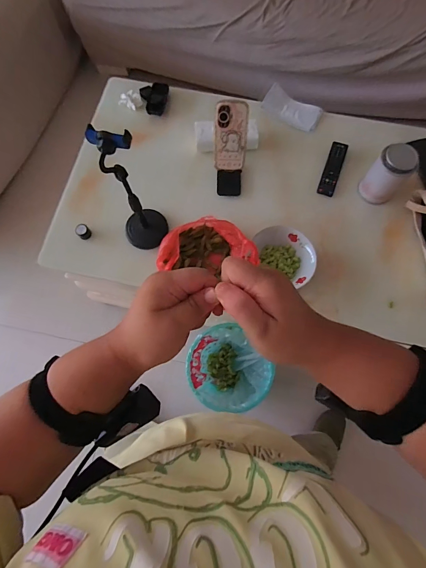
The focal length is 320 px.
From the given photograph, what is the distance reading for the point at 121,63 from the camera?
4.719 ft

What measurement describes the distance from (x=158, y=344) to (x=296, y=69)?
1.444 meters

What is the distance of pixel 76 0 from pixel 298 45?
890mm

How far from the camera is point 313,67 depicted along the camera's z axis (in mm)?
1284

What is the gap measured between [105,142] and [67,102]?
124.1 cm

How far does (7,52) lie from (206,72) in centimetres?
76.2

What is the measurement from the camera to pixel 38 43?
4.264 feet

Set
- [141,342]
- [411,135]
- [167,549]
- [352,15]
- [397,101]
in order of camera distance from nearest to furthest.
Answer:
[167,549], [141,342], [411,135], [352,15], [397,101]

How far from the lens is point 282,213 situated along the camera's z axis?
879 millimetres

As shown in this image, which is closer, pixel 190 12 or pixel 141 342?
pixel 141 342

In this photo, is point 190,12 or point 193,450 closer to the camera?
point 193,450

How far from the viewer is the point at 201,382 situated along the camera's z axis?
101.5 cm

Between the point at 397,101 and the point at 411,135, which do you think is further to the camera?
the point at 397,101

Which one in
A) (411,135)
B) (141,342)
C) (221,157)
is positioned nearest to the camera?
(141,342)

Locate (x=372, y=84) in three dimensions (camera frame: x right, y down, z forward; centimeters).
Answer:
(64.3, -80.3, 128.9)

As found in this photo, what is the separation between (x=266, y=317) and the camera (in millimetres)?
241

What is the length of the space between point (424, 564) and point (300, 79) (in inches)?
60.28

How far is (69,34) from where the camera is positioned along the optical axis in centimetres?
141.2

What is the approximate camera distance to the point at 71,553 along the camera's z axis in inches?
7.20

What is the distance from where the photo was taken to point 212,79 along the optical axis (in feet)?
4.625

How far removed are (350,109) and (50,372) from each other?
1.551 meters

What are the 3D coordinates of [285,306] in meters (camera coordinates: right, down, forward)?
(0.055, 0.017, 0.245)

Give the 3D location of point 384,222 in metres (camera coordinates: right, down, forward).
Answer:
(0.454, -0.163, 0.847)
